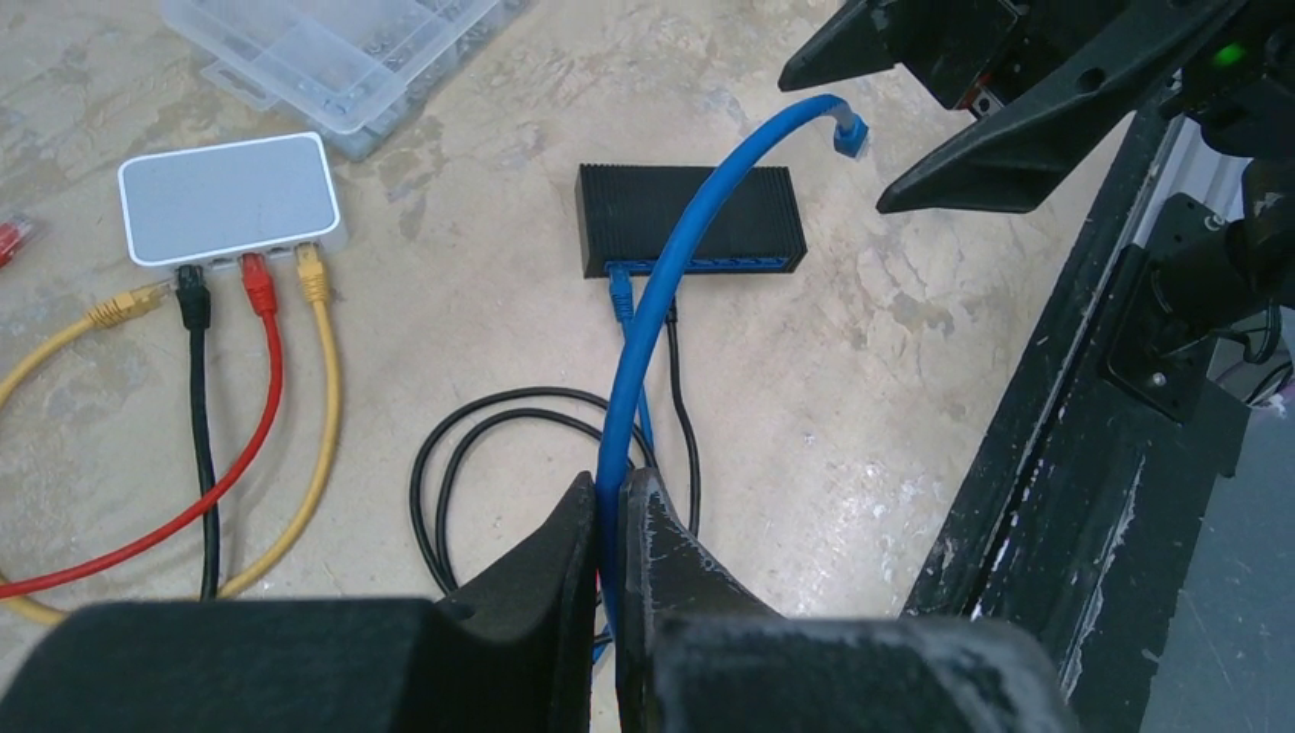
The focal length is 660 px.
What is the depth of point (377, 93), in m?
0.380
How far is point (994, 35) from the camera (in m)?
0.284
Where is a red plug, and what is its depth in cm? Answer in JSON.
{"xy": [258, 283], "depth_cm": 35.2}
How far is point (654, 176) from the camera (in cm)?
41.2
